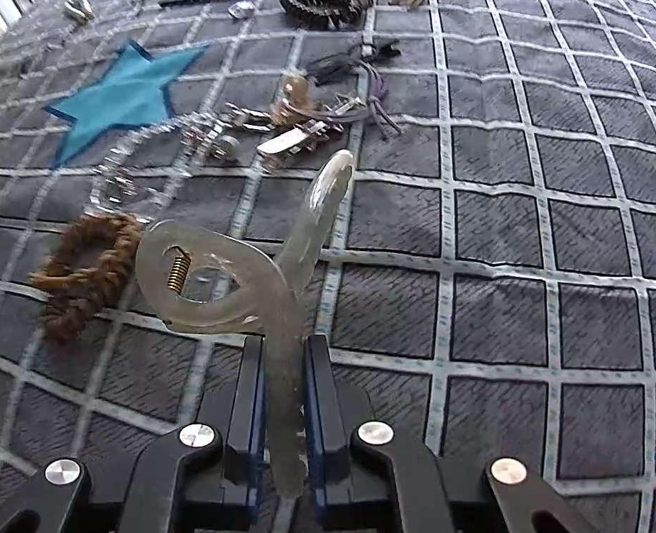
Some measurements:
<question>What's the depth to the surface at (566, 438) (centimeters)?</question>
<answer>12.5 cm</answer>
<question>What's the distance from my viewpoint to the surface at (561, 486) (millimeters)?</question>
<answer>117 mm</answer>
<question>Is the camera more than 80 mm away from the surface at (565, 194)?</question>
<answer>yes</answer>
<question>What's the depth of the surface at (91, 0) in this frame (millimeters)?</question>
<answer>361 mm</answer>
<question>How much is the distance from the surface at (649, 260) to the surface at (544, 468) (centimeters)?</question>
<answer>9.8 cm</answer>
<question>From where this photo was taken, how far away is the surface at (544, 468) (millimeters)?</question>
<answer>121 mm</answer>
